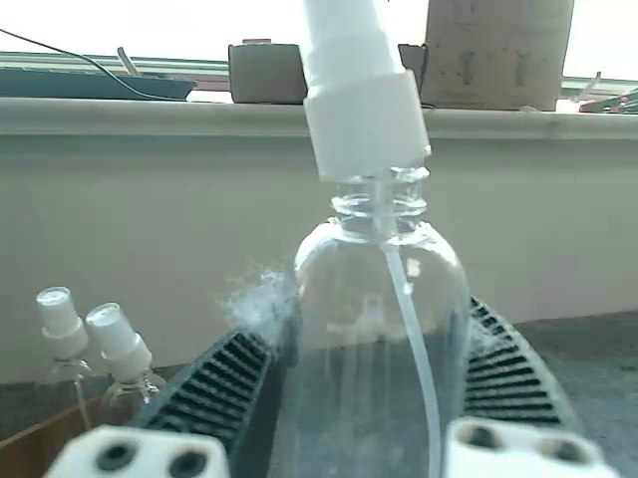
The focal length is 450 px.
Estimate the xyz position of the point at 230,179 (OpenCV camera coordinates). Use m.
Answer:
(-0.088, -0.059, 0.453)

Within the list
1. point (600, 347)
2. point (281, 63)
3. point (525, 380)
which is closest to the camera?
point (525, 380)

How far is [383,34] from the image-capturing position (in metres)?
0.09

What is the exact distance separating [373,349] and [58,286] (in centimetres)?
42.6

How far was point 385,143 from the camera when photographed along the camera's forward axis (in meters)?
0.09

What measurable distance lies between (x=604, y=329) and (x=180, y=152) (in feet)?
1.83

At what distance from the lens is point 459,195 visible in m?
0.51

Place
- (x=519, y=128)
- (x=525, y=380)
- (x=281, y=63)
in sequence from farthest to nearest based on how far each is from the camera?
(x=519, y=128) > (x=281, y=63) > (x=525, y=380)

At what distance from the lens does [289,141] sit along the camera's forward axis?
0.46 m

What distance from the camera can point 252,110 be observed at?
0.41 metres

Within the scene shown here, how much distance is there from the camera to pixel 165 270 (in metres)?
0.45

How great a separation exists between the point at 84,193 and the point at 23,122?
76 mm

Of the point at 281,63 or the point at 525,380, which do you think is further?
the point at 281,63

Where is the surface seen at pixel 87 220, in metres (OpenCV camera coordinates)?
(-0.219, -0.016, 0.429)

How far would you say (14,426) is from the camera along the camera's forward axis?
38.2 cm

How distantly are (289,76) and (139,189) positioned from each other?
180mm

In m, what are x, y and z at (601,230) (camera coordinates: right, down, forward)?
(0.356, -0.009, 0.567)

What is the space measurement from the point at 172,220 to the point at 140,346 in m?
0.21

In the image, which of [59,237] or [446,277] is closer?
[446,277]

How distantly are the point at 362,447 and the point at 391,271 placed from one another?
0.04 meters

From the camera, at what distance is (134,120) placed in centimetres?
39.5

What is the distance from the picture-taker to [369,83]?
3.57 inches

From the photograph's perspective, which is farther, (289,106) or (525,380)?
(289,106)
